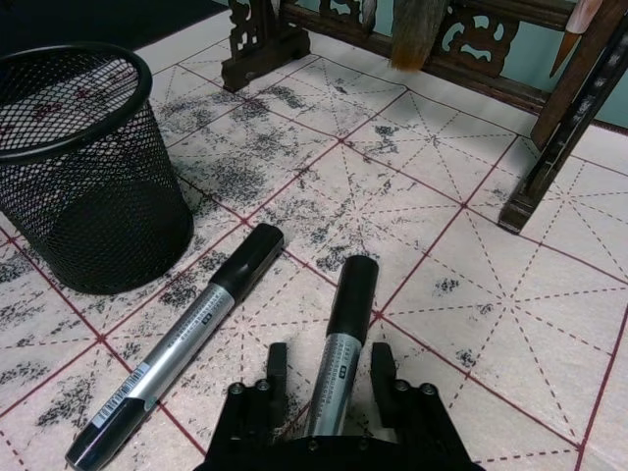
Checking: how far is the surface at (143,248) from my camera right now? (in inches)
Approximately 7.9 inches.
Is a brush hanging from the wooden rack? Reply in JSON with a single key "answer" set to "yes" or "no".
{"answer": "yes"}
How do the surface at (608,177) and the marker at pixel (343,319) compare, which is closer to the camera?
The marker at pixel (343,319).
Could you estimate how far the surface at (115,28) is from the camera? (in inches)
Approximately 16.6 inches.
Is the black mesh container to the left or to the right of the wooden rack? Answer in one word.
Left
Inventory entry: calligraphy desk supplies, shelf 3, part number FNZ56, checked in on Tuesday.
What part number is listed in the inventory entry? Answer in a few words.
Part number FNZ56
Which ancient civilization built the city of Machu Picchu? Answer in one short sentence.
The Inca civilization built Machu Picchu.
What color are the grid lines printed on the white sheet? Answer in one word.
Red
